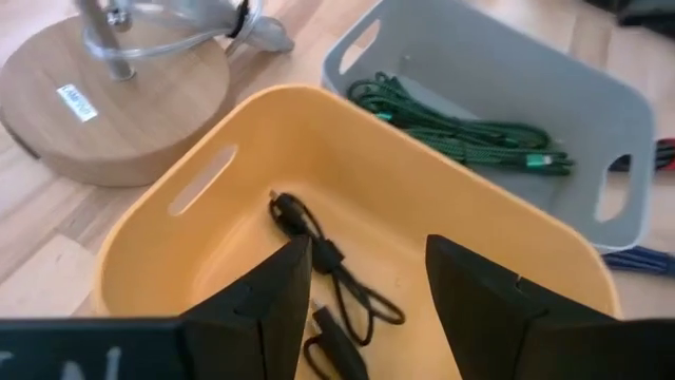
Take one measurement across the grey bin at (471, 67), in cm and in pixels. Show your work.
Actual size ≈ 20.0 cm
Opposite edges: (361, 18), (648, 189)
Size in pixels = √((648 − 361)² + (189 − 18)²) = 334 px
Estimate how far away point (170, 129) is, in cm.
21.3
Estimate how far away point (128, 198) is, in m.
0.221
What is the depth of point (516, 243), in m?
0.187
